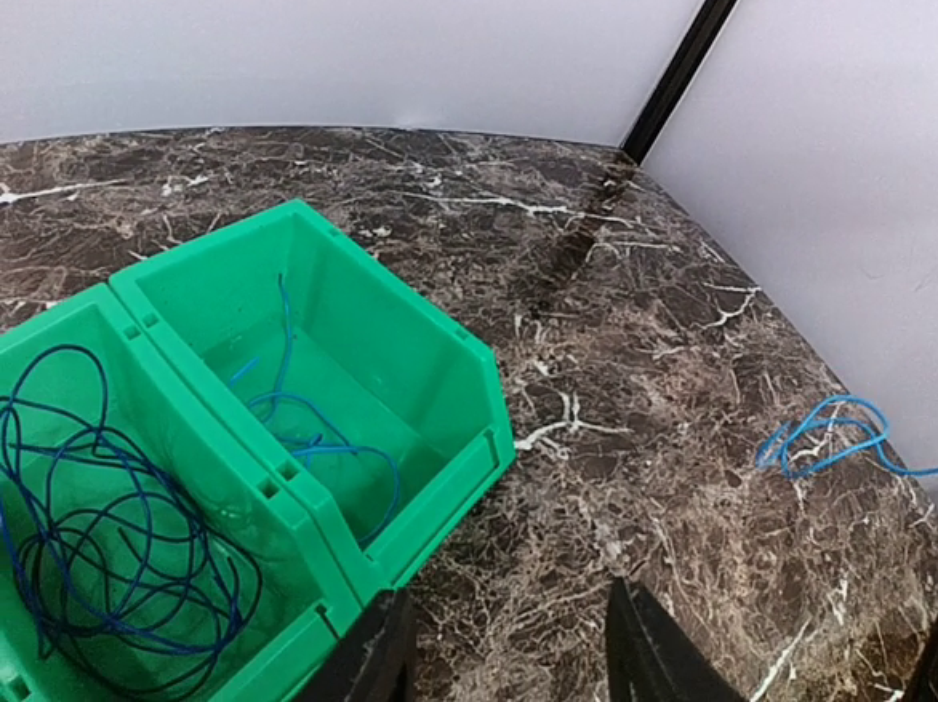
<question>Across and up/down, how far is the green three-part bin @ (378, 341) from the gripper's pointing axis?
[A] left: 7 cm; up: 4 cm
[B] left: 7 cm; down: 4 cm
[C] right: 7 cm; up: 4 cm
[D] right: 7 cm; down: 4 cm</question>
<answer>B</answer>
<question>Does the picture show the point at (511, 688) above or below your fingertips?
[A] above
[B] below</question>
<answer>B</answer>
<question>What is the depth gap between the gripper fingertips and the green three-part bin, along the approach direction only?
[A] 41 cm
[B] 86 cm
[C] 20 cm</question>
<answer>C</answer>
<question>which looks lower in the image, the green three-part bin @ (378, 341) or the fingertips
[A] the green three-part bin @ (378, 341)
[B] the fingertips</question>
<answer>B</answer>
